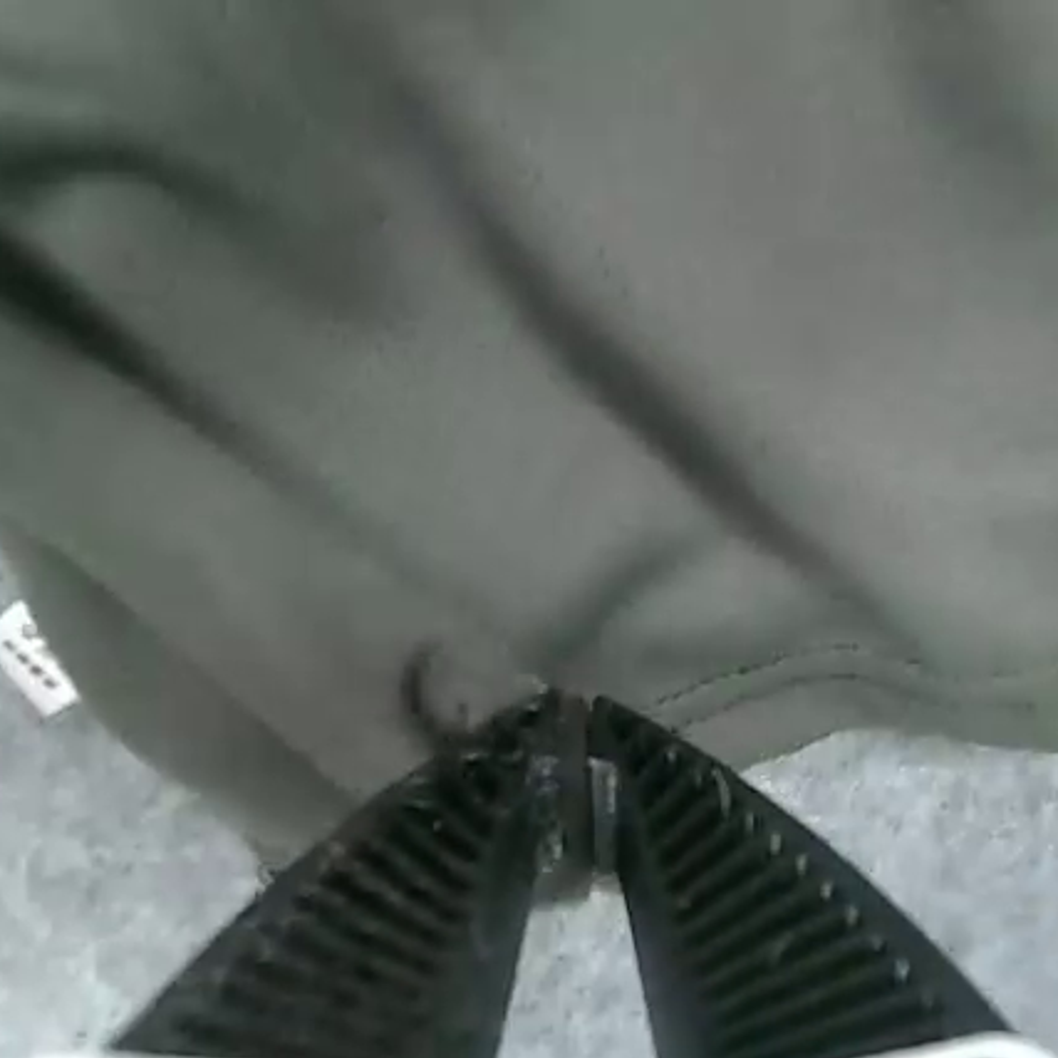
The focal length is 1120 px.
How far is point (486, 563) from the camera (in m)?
0.157
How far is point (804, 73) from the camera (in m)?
0.133
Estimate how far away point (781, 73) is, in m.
0.133
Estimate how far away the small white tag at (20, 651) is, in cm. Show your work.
True size ≈ 1.7 cm
Endpoints: (0, 616), (56, 712)
Size in pixels = √((56 − 0)² + (712 − 616)²) = 111 px
Distance from the camera = focal length × true size / size in pixels = 1120 × 1.7 / 111 = 17.2 cm
